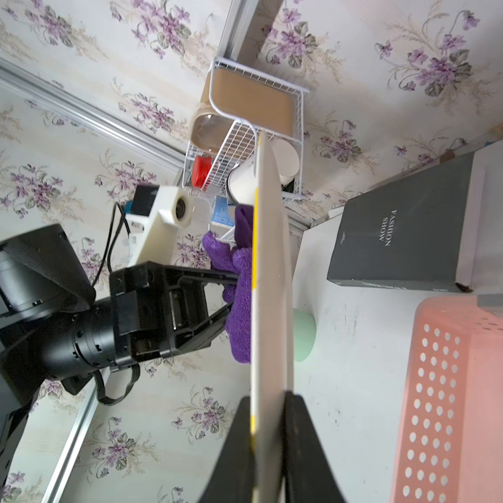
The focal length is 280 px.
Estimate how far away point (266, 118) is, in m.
0.432
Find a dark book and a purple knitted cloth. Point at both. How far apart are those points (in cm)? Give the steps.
Dark book: pixel (409, 226), depth ≈ 43.5 cm
Purple knitted cloth: pixel (230, 259), depth ≈ 22.9 cm
Difference across the image ≈ 25.4 cm
Depth difference = 43.5 − 22.9 = 20.6 cm
Distance = √(difference across the image² + depth difference²) = √(25.4² + 20.6²) = 32.7 cm
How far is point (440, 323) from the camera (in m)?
0.316
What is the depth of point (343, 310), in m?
0.572
